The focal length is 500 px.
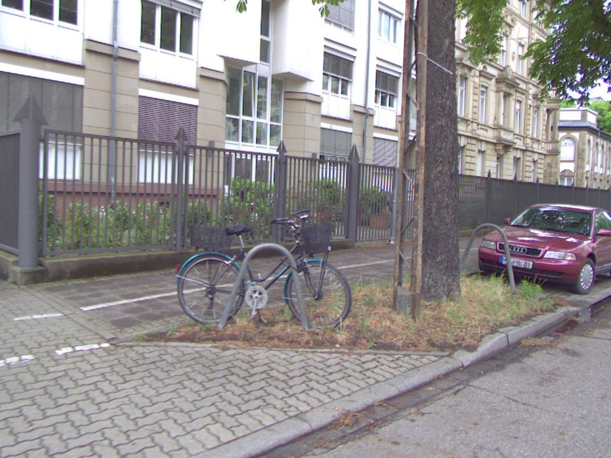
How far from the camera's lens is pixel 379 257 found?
10.4m

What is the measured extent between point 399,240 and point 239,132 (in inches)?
671

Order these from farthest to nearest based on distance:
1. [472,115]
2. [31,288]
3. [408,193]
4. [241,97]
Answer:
[472,115] > [241,97] > [31,288] > [408,193]

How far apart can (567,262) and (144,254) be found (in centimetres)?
673

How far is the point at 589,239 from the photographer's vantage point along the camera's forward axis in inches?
354

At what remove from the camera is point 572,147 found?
49679mm

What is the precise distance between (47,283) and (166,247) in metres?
2.43

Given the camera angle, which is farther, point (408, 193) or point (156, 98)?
point (156, 98)

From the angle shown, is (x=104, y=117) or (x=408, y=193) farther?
(x=104, y=117)

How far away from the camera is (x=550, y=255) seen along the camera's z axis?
866 centimetres

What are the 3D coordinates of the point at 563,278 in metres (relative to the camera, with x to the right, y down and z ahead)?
(4.12, 0.75, 8.62)

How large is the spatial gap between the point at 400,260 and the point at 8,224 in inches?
220

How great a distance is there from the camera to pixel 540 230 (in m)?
9.36

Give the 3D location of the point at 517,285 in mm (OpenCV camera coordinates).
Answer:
(3578, 913, 9061)

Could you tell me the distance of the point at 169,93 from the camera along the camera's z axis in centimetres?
1462

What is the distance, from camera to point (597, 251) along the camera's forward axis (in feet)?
29.9

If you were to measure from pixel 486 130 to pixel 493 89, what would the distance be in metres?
2.65

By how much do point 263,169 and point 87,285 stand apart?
431cm

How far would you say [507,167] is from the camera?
3496 centimetres

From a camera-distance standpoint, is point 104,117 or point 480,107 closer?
point 104,117

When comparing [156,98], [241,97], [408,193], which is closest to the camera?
[408,193]

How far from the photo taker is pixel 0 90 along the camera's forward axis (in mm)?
11132

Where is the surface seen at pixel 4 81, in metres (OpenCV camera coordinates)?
(-7.16, -3.36, 11.20)
